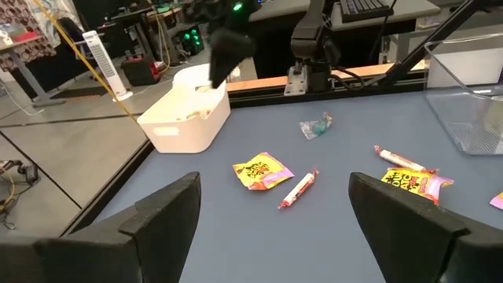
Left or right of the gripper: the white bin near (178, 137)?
left
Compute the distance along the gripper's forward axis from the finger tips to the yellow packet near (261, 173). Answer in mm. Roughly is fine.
270
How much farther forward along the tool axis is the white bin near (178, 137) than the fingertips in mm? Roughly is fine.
373
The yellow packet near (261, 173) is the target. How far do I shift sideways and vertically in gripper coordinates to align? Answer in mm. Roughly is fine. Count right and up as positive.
[1, -127]
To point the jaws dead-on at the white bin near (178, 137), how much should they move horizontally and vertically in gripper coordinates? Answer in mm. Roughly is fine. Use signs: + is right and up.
[-157, -101]
